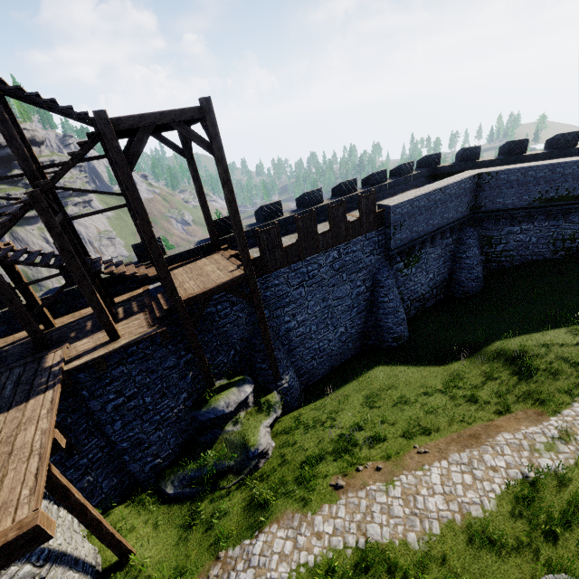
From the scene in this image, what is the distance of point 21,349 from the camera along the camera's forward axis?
10.8 meters

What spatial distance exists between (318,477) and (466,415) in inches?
274

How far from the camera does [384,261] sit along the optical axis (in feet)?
57.8

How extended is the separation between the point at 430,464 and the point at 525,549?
2.91 m

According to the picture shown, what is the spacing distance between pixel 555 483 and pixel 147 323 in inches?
577

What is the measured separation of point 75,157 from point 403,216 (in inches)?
592

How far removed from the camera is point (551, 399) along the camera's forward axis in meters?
11.8

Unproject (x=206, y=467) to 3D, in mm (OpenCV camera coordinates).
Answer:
(-3340, 7172, 11680)

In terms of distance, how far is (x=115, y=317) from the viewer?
11492mm

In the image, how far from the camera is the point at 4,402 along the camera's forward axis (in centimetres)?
823

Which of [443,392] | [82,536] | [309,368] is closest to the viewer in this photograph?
[82,536]

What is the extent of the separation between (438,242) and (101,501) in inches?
879

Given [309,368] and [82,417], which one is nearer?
[82,417]

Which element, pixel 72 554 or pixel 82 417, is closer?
pixel 72 554

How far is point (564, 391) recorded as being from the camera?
39.7 feet

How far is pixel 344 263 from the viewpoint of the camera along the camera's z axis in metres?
15.9

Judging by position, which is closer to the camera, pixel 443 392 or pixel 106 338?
pixel 106 338

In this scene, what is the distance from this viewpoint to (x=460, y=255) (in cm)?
2095

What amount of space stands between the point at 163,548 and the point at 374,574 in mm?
7047

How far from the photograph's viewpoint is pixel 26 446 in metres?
6.72

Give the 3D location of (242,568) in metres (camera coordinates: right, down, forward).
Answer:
(-1.43, 8.42, 8.73)

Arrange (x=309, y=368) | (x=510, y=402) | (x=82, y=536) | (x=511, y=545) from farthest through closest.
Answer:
(x=309, y=368) → (x=510, y=402) → (x=82, y=536) → (x=511, y=545)

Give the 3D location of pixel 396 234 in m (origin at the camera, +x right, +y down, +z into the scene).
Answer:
(6.17, -3.15, 16.67)
